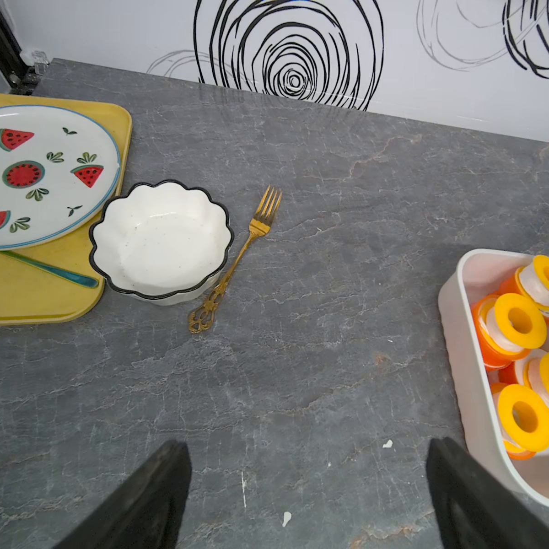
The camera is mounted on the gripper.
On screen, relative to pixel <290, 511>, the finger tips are higher.
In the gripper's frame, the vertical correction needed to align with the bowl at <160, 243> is 4.1 centimeters down.
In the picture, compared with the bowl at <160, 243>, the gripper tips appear lower.
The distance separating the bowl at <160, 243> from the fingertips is 32.6 centimeters.
